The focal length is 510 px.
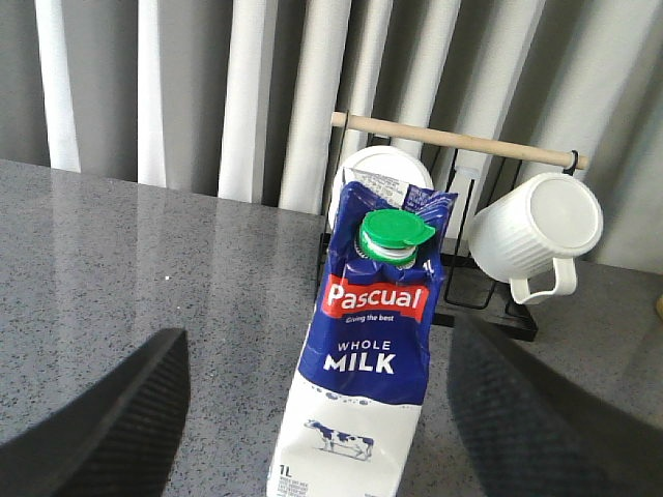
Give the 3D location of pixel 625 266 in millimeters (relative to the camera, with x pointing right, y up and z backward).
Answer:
(402, -56, -704)

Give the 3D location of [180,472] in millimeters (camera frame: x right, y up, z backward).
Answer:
(-95, -154, -320)

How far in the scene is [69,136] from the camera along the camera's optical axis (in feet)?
2.104

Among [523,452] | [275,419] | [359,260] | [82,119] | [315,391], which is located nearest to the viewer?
[523,452]

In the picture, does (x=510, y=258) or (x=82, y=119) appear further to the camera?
(x=82, y=119)

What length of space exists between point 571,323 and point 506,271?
13.2 cm

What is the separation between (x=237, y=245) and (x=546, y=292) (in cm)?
32.2

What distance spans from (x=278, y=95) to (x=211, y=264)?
0.228 m

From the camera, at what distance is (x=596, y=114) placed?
0.573 m

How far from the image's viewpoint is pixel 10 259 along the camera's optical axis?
1.584 feet

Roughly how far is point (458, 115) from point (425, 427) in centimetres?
37.6

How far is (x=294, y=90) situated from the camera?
61.1 cm

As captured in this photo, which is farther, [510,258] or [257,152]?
[257,152]

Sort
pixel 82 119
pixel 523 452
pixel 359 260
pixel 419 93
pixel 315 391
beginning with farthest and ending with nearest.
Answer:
pixel 82 119 > pixel 419 93 > pixel 315 391 > pixel 359 260 > pixel 523 452

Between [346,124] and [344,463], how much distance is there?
0.299 metres

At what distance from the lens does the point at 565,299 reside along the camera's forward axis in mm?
587

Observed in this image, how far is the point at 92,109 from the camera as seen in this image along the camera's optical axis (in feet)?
2.085

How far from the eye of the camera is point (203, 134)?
2.159 ft

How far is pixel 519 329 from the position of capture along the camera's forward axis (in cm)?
50.2

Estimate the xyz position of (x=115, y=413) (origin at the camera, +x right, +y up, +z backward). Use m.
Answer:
(-0.032, -0.028, -0.075)

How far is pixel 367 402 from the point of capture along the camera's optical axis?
0.836 feet

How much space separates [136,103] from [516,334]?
53.5 centimetres

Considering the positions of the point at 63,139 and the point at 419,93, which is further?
the point at 63,139
